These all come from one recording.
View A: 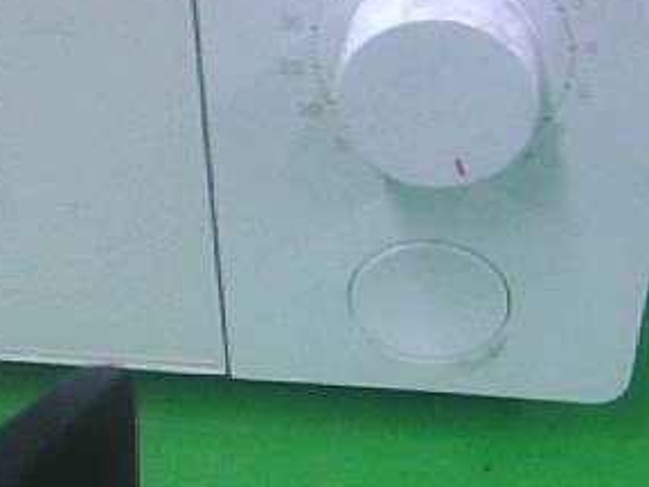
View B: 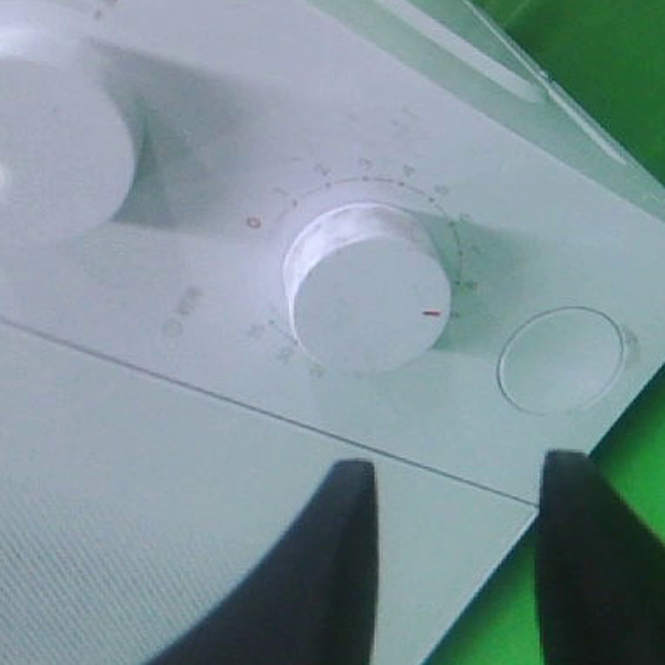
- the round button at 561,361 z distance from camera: 23.0 cm
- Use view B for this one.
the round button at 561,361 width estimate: 3.4 cm
